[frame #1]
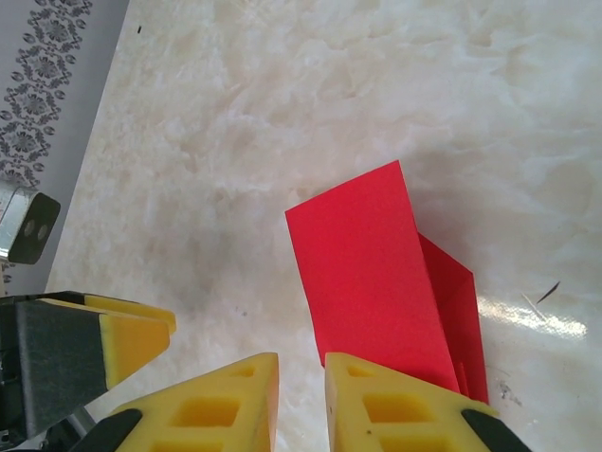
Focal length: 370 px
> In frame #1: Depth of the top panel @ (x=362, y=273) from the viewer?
~16.9 centimeters
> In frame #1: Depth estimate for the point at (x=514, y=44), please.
~20.0 centimeters
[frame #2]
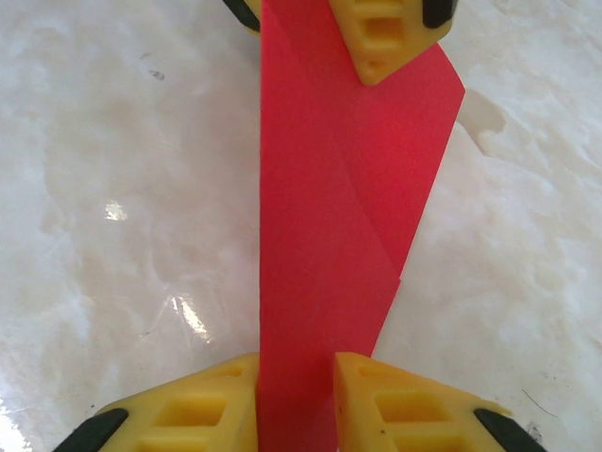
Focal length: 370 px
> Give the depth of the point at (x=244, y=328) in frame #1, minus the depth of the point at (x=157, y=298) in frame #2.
17.0 centimeters
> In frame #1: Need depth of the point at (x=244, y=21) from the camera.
~36.7 centimeters
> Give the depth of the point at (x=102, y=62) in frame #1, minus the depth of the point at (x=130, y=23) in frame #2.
45.4 centimeters
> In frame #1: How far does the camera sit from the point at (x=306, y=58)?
~29.9 centimeters
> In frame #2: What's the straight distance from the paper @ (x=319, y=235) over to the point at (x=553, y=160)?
~13.5 centimeters
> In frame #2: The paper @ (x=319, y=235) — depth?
~9.2 centimeters
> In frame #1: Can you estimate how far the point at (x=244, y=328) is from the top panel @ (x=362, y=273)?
~14.3 centimeters
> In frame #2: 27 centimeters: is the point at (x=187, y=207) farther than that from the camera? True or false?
false
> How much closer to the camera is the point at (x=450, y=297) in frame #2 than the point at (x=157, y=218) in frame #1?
26.2 centimeters
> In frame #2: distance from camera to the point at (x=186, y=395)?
~6.9 centimeters
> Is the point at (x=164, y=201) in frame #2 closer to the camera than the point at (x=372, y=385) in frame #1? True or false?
false
